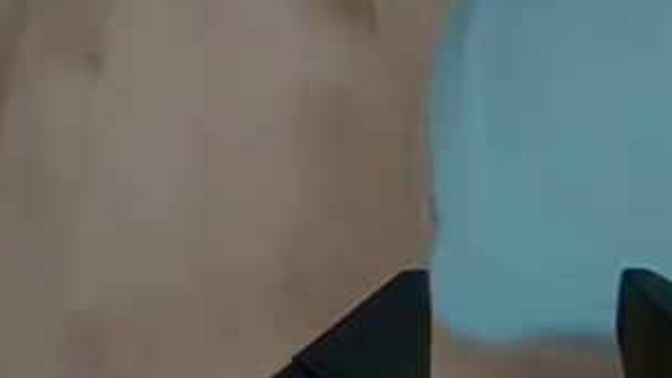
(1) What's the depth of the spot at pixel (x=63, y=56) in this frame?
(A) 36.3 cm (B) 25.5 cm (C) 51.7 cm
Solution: (A)
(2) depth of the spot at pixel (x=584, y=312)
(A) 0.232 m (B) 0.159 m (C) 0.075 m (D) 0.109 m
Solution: (B)
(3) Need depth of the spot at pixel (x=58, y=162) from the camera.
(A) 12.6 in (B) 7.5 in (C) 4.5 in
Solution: (A)
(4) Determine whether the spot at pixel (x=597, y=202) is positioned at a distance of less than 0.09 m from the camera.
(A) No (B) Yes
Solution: (A)
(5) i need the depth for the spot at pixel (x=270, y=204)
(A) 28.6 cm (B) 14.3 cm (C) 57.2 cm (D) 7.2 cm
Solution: (A)
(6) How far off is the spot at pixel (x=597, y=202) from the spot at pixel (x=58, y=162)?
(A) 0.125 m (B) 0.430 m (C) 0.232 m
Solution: (C)
